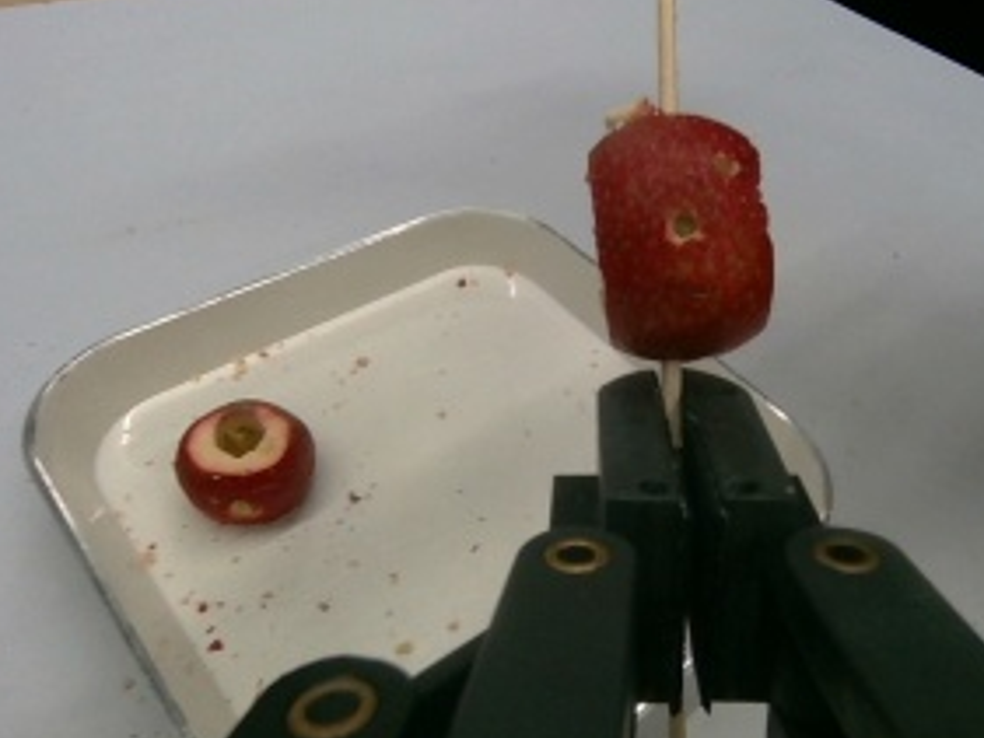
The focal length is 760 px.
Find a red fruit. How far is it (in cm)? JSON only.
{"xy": [246, 452], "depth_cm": 17.3}
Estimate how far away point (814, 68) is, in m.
0.409
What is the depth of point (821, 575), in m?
0.062
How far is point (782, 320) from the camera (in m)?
0.259
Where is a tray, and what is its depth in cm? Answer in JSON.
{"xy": [425, 344], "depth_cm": 22.3}
